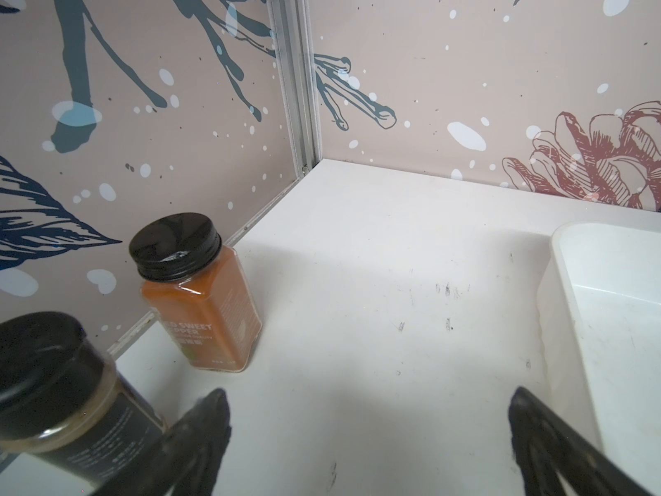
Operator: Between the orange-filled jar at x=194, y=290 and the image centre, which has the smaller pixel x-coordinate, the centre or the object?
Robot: The object.
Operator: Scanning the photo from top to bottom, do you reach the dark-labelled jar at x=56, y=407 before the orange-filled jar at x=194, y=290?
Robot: No.
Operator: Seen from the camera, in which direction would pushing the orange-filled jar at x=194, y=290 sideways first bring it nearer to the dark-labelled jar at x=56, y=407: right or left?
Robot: Left.
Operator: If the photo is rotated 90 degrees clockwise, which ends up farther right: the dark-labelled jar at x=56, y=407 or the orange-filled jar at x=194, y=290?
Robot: The orange-filled jar.
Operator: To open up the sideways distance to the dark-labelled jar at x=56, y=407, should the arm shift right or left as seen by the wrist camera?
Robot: Right.
